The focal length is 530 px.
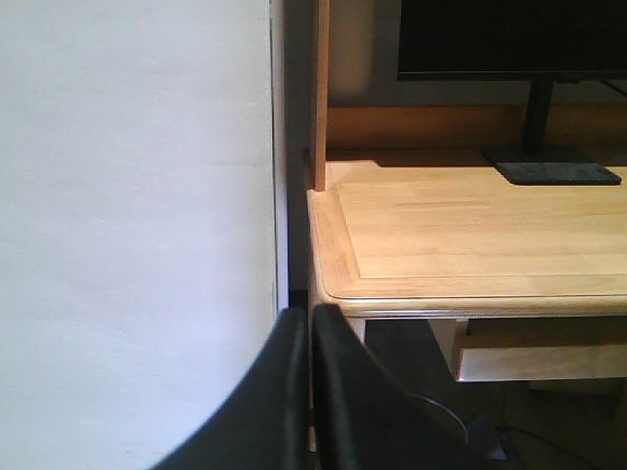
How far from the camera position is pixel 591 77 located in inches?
33.30

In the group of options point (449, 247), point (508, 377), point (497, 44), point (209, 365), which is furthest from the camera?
point (209, 365)

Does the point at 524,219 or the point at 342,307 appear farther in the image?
the point at 524,219

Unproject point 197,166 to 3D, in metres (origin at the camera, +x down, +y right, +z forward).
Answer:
(-0.100, -0.170, 0.777)

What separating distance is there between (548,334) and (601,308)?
0.062 meters

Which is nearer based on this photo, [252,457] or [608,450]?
[252,457]

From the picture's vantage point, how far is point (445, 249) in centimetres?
63.9

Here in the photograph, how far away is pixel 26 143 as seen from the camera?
0.749 metres

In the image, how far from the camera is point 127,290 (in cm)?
86.0

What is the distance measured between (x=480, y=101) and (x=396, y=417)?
1.082 m

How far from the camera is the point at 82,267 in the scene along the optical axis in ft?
2.751

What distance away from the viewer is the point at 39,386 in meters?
0.929

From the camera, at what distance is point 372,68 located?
40.94 inches

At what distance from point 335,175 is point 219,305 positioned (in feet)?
0.936

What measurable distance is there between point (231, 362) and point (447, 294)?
0.498 metres

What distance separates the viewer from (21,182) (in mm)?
774

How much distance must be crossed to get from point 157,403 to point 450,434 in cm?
97.4

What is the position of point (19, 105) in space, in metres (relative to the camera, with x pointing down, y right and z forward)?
(-0.178, -0.402, 0.725)

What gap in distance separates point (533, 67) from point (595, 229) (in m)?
0.287

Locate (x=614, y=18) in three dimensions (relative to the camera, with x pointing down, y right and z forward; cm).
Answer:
(-32.5, 45.1, 80.1)

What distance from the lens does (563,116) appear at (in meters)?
1.023

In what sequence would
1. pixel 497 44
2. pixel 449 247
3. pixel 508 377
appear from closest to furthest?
1. pixel 508 377
2. pixel 449 247
3. pixel 497 44

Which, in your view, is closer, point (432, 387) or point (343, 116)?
point (343, 116)
